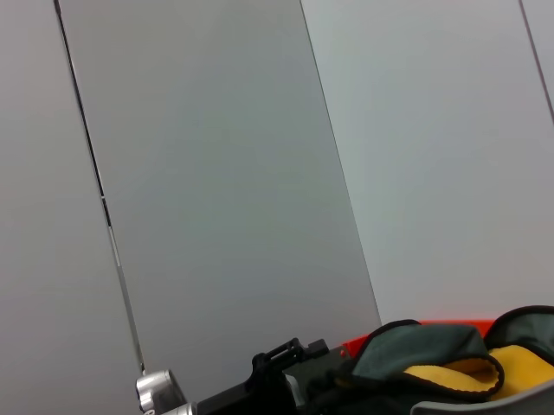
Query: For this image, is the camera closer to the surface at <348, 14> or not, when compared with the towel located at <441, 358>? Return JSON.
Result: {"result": false}
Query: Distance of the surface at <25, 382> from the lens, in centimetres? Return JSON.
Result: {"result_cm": 70.1}
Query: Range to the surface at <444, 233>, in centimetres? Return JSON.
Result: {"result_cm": 71.3}
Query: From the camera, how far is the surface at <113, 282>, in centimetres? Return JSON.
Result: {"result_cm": 75.2}
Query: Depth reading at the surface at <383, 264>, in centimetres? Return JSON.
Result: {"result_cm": 83.5}
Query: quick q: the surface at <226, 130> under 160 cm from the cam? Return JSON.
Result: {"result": true}
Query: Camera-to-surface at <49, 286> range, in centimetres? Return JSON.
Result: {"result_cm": 72.9}
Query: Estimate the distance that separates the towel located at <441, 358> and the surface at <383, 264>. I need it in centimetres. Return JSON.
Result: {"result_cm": 30.6}
